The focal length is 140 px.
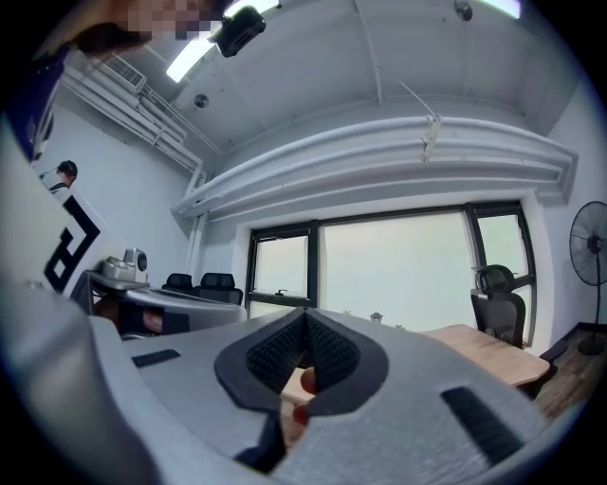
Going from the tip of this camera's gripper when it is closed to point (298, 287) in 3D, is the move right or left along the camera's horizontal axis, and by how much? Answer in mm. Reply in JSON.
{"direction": "left", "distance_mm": 74}

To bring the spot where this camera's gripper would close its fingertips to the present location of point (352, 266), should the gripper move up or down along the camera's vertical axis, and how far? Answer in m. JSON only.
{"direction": "down", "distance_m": 0.219}

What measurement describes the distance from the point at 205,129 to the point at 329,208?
237.8cm

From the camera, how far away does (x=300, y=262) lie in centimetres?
158.0

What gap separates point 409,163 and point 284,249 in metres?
1.53

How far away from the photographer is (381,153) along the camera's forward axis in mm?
847

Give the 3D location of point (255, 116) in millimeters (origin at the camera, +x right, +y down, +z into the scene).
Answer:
(-713, -1760, 1600)

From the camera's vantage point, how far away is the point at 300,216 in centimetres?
147.5

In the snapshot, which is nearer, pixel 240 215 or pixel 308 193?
pixel 308 193

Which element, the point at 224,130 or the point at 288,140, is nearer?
the point at 288,140

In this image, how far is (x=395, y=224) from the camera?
1.29 meters

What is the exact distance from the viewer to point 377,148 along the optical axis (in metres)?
0.83

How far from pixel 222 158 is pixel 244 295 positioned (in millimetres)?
2347

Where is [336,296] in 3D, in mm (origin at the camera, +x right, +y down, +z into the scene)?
(304, 566, 1347)

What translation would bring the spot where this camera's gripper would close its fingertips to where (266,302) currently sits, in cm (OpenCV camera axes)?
(-44.6, 69.3, 145.8)

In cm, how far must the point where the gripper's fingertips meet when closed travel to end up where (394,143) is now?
116.4

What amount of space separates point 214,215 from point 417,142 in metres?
2.50

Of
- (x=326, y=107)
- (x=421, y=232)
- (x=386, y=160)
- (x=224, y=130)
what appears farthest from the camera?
(x=224, y=130)

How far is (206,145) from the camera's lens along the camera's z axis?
1937 mm

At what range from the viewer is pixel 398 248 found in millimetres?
1219

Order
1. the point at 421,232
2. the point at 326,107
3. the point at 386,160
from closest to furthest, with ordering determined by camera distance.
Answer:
the point at 386,160 → the point at 421,232 → the point at 326,107

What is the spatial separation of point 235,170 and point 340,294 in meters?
1.50

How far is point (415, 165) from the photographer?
0.93m

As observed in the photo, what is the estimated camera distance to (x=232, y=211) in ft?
5.86

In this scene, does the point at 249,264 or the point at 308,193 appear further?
the point at 249,264

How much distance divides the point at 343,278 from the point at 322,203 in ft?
2.50

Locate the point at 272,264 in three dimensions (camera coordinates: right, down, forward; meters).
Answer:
(-0.406, 0.315, 1.718)
